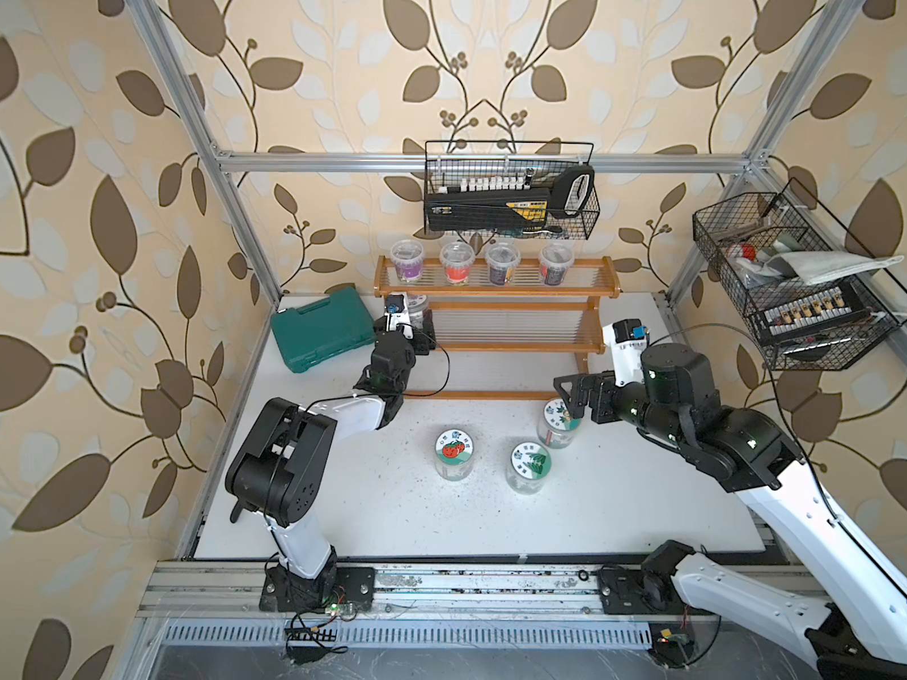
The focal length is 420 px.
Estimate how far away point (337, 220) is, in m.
1.069
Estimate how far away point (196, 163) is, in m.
0.906
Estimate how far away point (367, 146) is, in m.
0.922
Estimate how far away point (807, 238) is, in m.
0.762
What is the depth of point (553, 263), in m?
0.806
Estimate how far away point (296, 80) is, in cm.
82.5
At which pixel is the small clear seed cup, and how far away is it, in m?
(503, 258), 0.819 m
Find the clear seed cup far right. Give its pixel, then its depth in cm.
(555, 259), 81.1 cm
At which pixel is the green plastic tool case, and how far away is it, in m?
(310, 335), 1.102 m
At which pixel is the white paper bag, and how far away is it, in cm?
(812, 267), 65.0 cm
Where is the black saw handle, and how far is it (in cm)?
(562, 184), 85.6 cm
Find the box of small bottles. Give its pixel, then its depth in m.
(814, 311), 0.679 m
